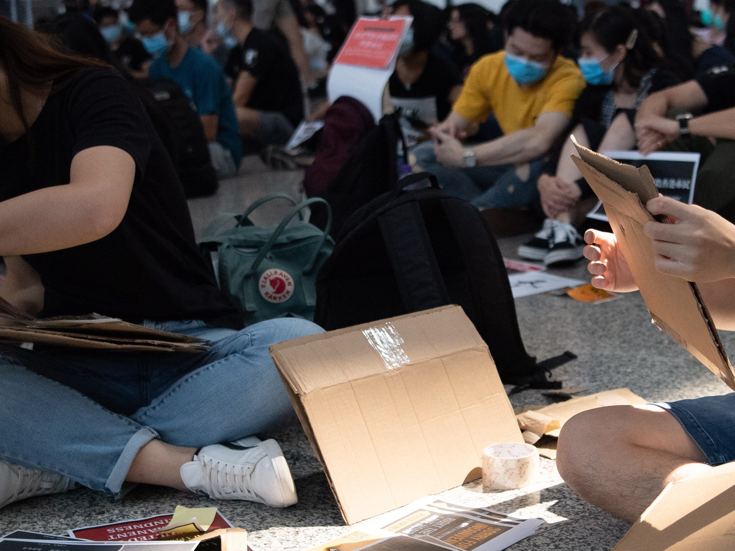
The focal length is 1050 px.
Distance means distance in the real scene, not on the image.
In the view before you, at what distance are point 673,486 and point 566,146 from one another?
107 inches

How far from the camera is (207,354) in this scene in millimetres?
2084

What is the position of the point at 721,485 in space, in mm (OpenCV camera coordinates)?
(481, 286, 1389)

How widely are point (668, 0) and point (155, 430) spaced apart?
558 cm

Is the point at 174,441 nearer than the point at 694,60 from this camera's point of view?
Yes

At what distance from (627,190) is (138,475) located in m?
1.12

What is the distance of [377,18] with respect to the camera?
4.93 metres

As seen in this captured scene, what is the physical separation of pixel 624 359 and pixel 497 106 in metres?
1.89

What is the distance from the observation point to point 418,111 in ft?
16.6

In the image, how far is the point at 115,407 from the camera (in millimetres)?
2092

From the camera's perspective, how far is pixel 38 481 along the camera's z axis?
6.52ft

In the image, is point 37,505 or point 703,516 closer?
point 703,516

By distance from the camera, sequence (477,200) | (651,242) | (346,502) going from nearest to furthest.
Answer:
(651,242) → (346,502) → (477,200)

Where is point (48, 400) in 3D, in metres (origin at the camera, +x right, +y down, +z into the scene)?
(-0.57, 0.23, 1.94)

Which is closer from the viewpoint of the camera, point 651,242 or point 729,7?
point 651,242

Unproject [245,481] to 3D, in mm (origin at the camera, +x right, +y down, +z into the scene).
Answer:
(-215, 367, 1886)

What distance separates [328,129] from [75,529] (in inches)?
109

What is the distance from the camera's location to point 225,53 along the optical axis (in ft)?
31.4

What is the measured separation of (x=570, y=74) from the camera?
4.13 meters

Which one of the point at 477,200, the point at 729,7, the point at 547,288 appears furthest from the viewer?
the point at 729,7

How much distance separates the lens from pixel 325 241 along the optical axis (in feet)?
8.86

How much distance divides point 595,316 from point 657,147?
0.95 m

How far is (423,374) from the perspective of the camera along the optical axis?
1977 millimetres
